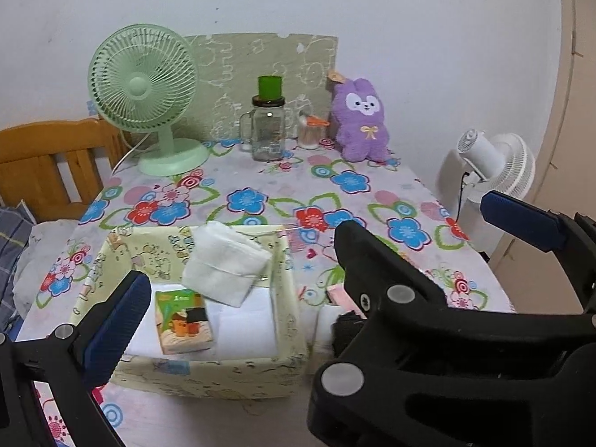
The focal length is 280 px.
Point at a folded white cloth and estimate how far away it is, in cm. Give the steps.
Location: (225, 269)
Edges: (192, 249), (255, 282)
Apparent span = sqrt((255 - 192)^2 + (282 - 249)^2) = 71 px
Actual span: about 7.3 cm
Distance = focal length * actual span / apparent span = 280 * 7.3 / 71 = 28.8 cm
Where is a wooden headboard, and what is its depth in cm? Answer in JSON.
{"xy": [36, 159], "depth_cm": 67.2}
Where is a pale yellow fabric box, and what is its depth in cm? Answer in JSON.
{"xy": [211, 375], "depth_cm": 16.5}
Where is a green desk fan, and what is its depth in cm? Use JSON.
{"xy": [144, 92], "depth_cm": 43.2}
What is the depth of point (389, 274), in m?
0.073
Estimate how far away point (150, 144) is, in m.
0.710
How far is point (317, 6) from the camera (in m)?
0.556
